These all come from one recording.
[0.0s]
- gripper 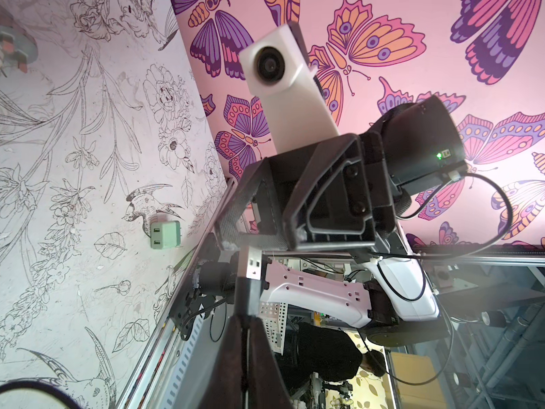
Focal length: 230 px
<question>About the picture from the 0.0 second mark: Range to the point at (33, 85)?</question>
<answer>0.201 m</answer>
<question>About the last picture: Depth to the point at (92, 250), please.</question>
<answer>0.254 m</answer>
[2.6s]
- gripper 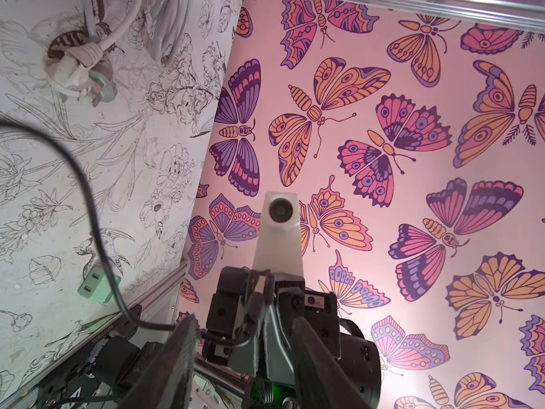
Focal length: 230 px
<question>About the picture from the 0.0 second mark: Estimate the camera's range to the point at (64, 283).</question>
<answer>0.223 m</answer>
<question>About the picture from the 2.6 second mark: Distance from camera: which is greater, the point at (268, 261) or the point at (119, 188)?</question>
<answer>the point at (119, 188)</answer>
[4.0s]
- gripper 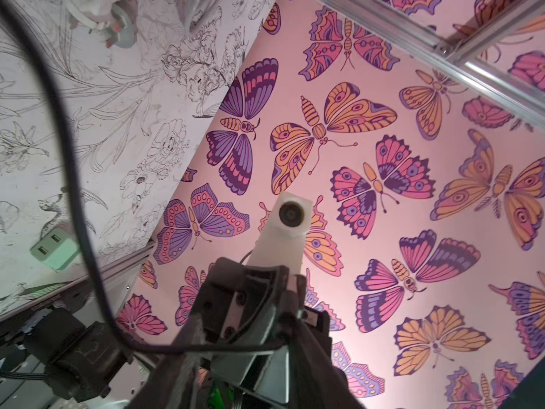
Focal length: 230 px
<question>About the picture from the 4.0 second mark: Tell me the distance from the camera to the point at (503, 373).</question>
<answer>0.623 m</answer>
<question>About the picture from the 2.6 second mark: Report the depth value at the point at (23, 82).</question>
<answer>0.176 m</answer>
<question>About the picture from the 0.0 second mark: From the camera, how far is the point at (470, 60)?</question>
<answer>0.477 m</answer>
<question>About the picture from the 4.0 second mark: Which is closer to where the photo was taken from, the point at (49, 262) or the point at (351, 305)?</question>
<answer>the point at (49, 262)</answer>
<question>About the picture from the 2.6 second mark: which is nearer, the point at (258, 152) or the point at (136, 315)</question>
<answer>the point at (136, 315)</answer>
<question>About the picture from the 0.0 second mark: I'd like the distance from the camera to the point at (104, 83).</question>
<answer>0.279 m</answer>
